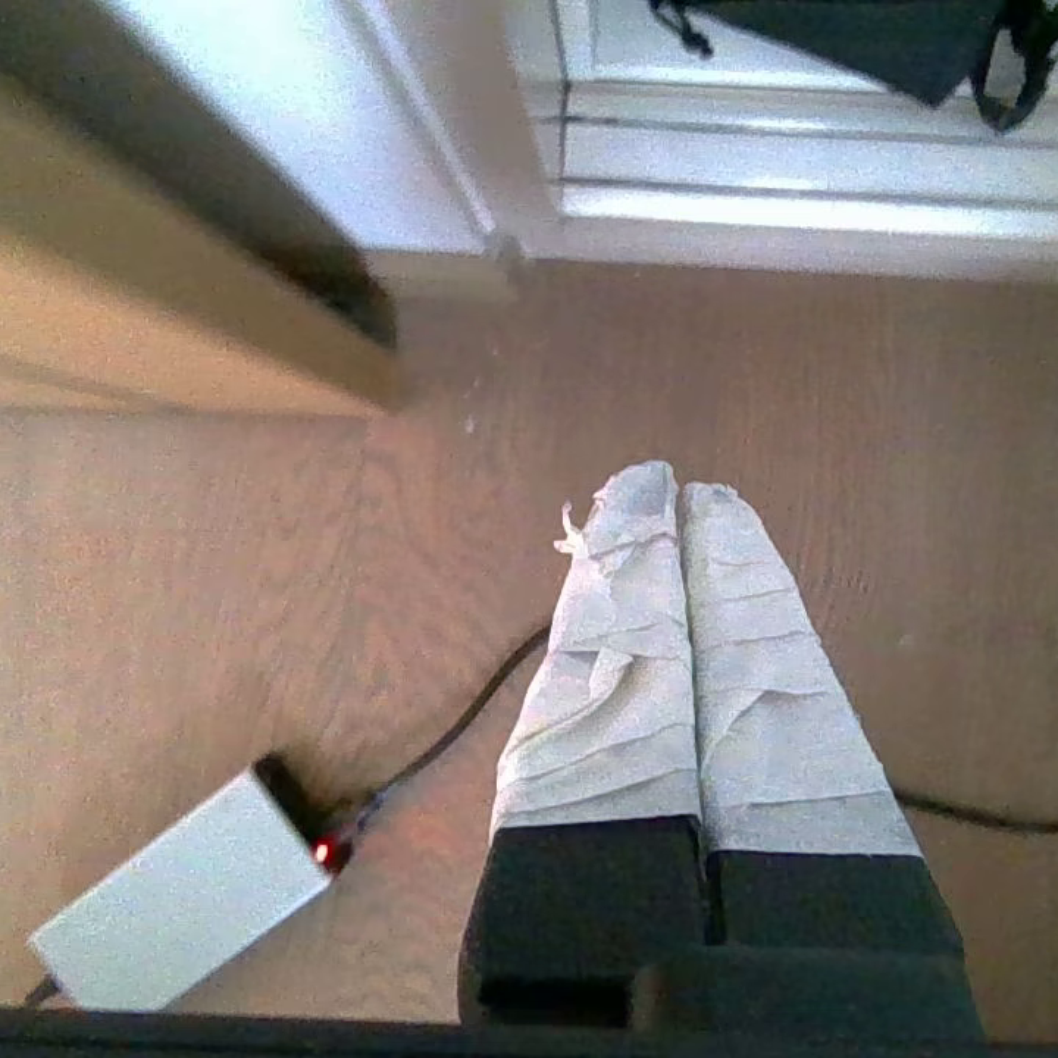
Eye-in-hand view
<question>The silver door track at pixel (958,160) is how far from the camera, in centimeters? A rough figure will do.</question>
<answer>The depth is 63 centimeters.</answer>
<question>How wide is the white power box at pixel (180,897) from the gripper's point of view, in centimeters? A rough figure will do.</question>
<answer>10 centimeters</answer>
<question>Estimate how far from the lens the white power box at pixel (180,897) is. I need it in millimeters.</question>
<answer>The camera is 673 millimeters from the white power box at pixel (180,897).</answer>
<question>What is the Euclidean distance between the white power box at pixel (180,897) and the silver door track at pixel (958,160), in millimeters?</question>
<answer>Looks like 738 millimeters.</answer>
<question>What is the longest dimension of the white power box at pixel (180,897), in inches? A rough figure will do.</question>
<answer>It's 9 inches long.</answer>
